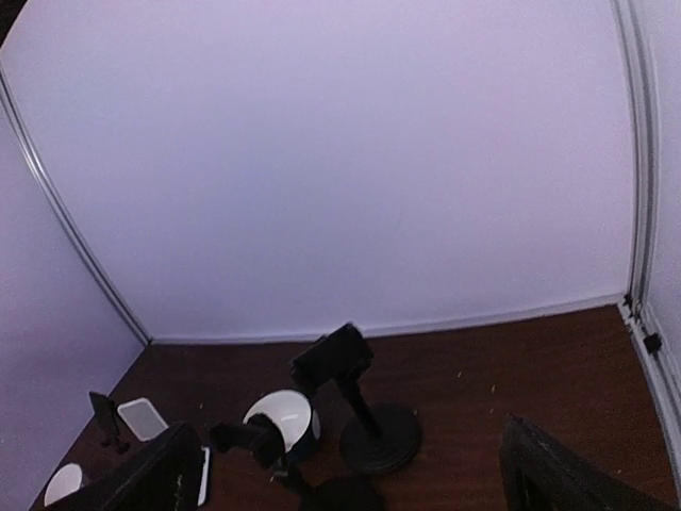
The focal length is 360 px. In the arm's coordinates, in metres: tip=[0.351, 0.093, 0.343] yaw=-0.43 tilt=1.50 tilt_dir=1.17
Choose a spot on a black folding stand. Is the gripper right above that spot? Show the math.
Black folding stand: pixel (381, 439)
Spot straight below the gripper: below the picture
Offset right in the picture ≈ -0.067 m
Offset up in the picture ≈ 0.204 m
Picture right, in the arm's axes = (cos(yaw), sin(yaw)) = (cos(-0.43), sin(-0.43)) = (0.909, -0.417)
Picture up, in the arm's axes = (-sin(yaw), cos(yaw)) = (0.417, 0.909)
Move = offset right × picture right + offset up × picture up = -0.067 × (0.909, -0.417) + 0.204 × (0.417, 0.909) = (0.024, 0.213) m
Goal = tip + move = (0.351, 0.093) + (0.024, 0.213) = (0.375, 0.306) m
Distance to move = √(0.024² + 0.213²) = 0.214 m
Lined up (within 0.02 m)? 0.214 ≥ 0.02, so no
